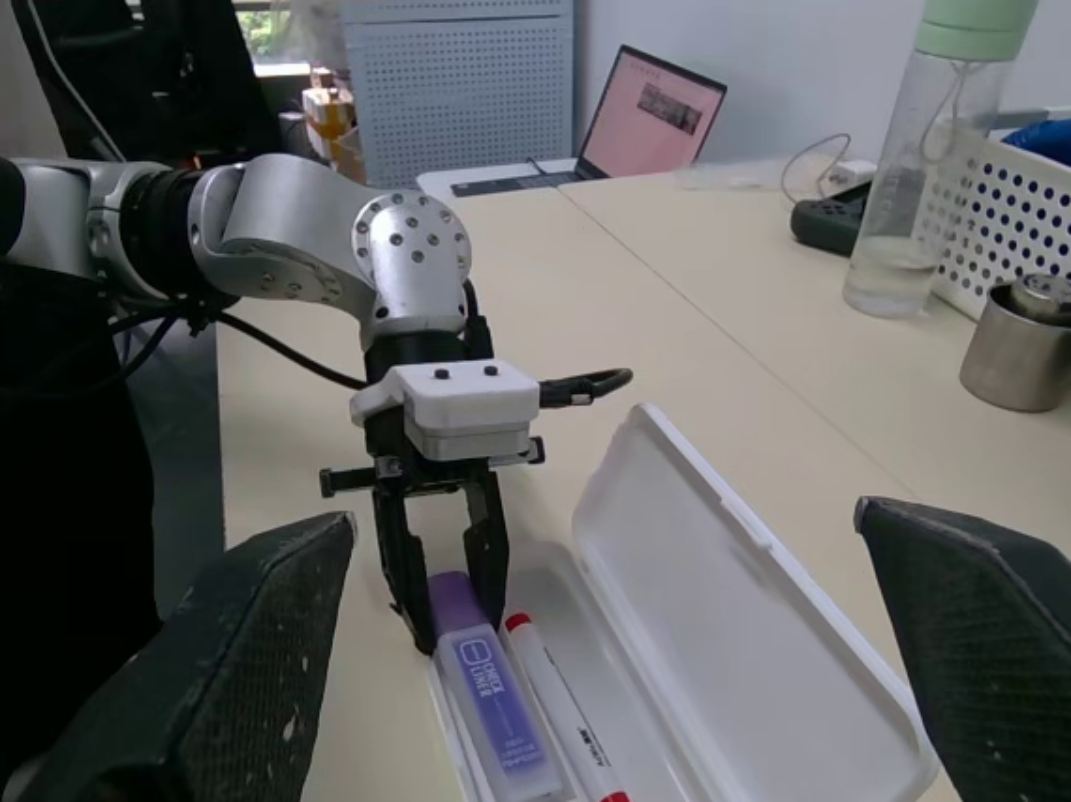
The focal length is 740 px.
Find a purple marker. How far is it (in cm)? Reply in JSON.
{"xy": [502, 724], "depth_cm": 30.2}
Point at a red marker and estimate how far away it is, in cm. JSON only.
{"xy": [590, 761], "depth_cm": 29.7}
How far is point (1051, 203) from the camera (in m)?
0.538
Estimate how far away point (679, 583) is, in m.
0.324
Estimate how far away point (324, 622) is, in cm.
9.1
